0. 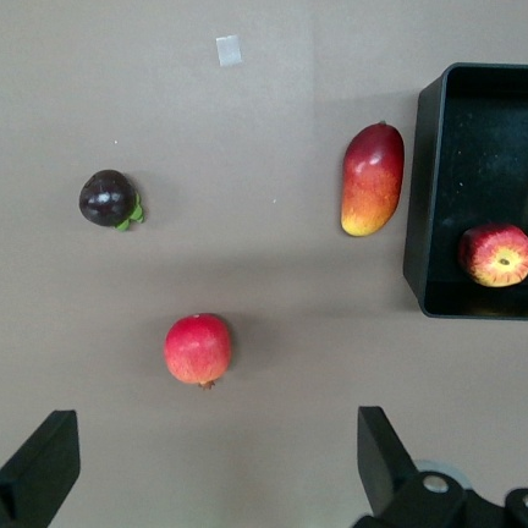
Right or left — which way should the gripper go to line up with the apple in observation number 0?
right
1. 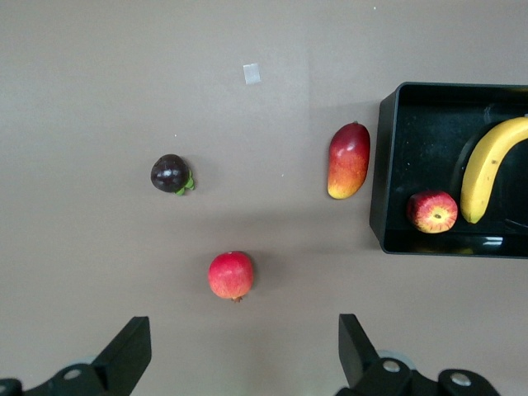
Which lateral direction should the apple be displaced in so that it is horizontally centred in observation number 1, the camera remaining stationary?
left
